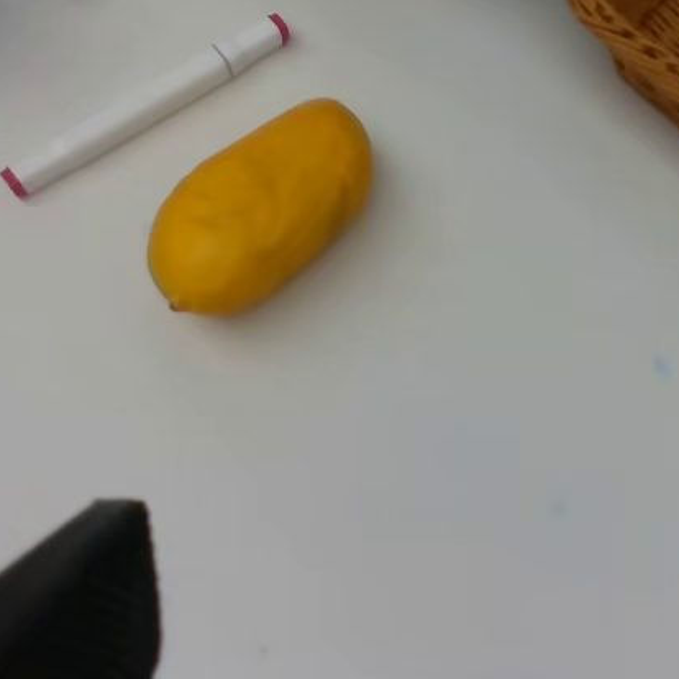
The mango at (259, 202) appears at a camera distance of 40.8cm.
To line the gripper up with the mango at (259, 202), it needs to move 8.9cm to the left.
